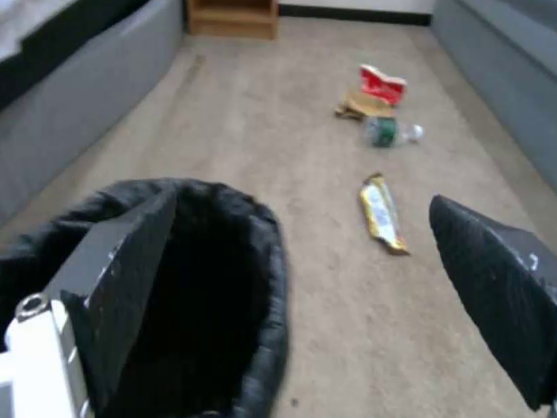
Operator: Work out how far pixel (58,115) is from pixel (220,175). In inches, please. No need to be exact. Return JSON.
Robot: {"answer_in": 16}
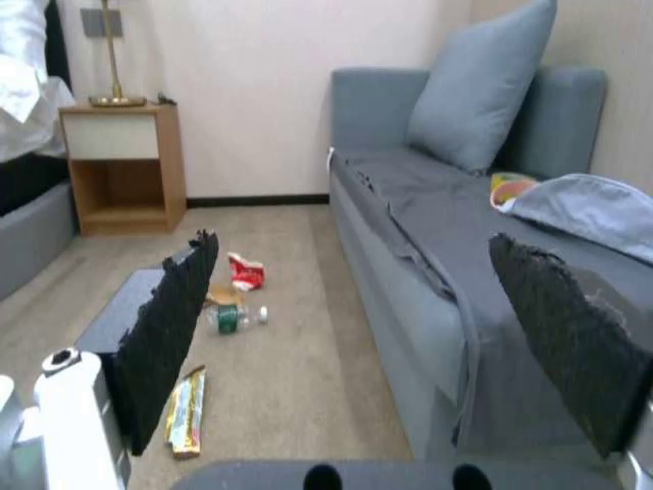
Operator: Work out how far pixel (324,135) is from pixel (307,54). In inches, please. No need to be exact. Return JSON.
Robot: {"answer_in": 13}
